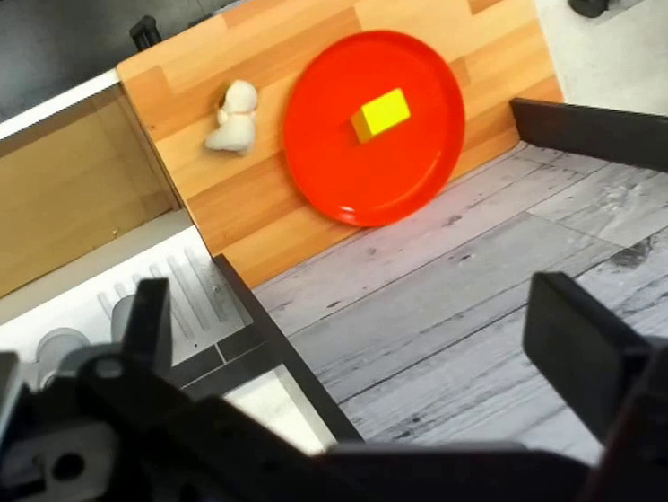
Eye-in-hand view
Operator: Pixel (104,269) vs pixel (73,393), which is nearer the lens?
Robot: pixel (73,393)
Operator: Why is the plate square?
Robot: It isn't; the plate is round.
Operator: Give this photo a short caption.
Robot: A robot gripper hovers near a wooden surface holding a red plate, a yellow block and a small white figure.
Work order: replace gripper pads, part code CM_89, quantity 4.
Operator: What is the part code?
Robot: The part code is CM_89.
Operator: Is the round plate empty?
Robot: No, there is a yellow block on it.
